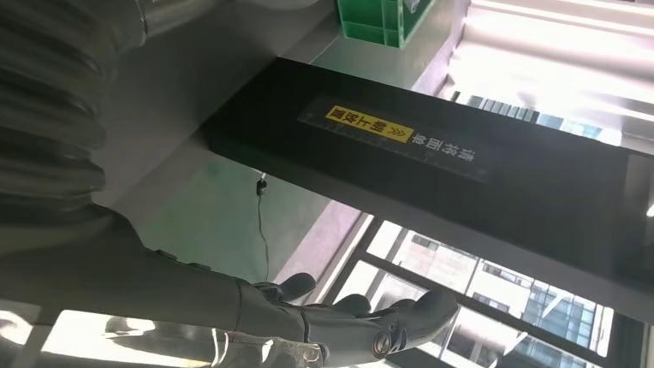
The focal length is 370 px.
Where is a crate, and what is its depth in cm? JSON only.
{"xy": [380, 21], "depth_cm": 49.7}
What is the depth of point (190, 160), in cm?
36.0
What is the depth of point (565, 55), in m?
2.49
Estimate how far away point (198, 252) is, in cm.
43.1
